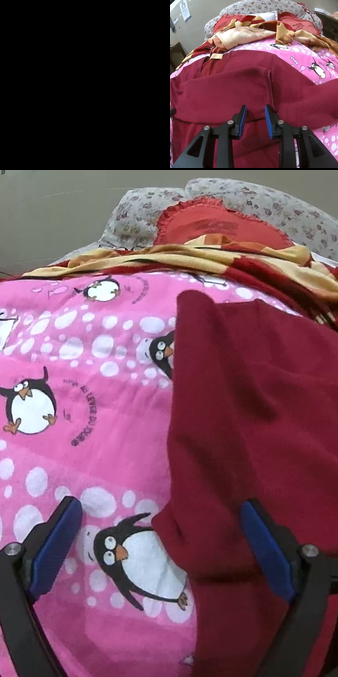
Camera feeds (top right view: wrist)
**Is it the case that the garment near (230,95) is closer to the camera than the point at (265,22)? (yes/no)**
yes

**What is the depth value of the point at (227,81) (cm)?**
about 14.6 cm

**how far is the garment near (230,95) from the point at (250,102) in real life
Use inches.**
about 1.6 in

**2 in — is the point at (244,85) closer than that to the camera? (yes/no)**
no

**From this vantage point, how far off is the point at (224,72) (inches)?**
about 6.1 in

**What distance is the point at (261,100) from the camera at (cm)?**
about 12.2 cm

